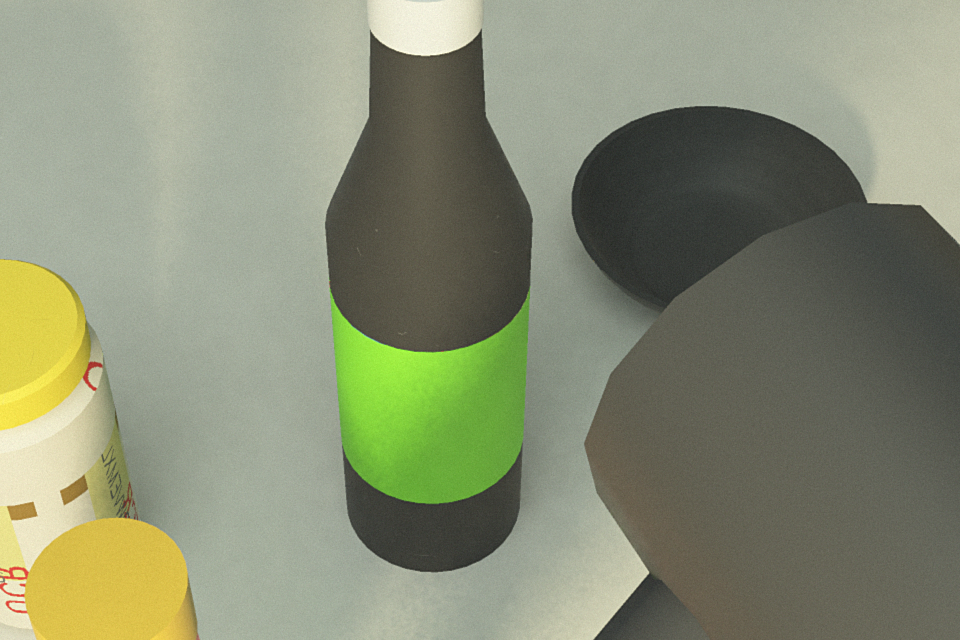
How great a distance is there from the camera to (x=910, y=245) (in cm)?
27.7

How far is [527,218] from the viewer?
52.7 cm

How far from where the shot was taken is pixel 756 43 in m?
0.795

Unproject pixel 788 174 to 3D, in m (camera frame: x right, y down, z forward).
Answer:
(0.120, -0.057, 0.719)

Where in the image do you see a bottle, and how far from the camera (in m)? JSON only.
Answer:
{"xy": [430, 298], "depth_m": 0.513}

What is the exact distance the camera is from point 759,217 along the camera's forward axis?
28.38 inches

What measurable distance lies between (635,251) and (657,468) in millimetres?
437

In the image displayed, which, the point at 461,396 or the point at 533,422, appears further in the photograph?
the point at 533,422

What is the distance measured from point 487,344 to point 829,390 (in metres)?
0.281

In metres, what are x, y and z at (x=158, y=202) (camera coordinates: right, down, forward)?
(-0.127, -0.046, 0.729)

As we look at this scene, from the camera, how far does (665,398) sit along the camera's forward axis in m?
0.274

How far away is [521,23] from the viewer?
0.802 metres

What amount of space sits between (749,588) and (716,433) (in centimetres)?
2.3

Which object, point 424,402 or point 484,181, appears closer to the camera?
point 484,181

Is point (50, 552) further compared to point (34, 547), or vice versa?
point (34, 547)

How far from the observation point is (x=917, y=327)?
26.3cm

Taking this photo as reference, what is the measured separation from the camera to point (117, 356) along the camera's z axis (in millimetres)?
677

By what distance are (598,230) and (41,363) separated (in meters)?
0.250
